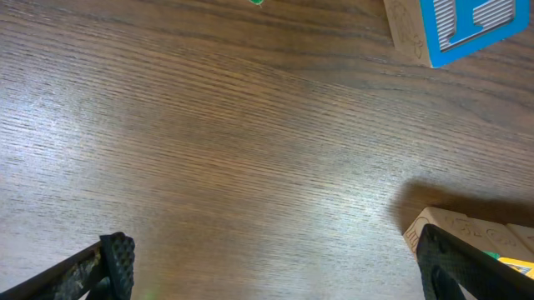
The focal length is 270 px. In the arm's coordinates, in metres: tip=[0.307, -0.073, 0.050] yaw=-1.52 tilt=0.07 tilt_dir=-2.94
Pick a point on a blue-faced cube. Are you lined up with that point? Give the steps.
Blue-faced cube: pixel (444, 29)
Where the gripper would land: (265, 156)
Offset right in the image: about 0.058 m
Offset up in the image: about 0.068 m
Image right, in the arm's axes = (cos(yaw), sin(yaw)) = (cos(-1.52), sin(-1.52)) = (0.051, -0.999)
Image up, in the arm's axes = (-sin(yaw), cos(yaw)) = (0.999, 0.051)
Move = offset right * image right + offset up * image up = 0.058 * (0.051, -0.999) + 0.068 * (0.999, 0.051) = (0.071, -0.054) m
Goal = tip + move = (0.307, -0.073) + (0.071, -0.054) = (0.378, -0.127) m
Length of the move = sqrt(0.071^2 + (-0.054)^2) = 0.089 m
Lined up (within 0.02 m)? 0.089 >= 0.02, so no
